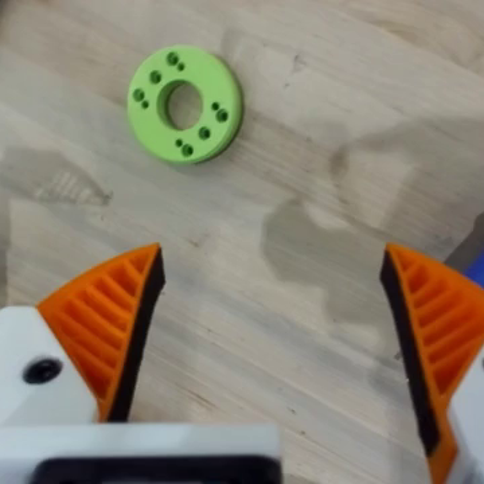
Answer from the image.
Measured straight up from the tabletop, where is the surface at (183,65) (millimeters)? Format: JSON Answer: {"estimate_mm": 21}
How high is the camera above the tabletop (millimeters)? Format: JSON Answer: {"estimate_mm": 389}
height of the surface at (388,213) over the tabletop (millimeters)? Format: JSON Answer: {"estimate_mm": 0}
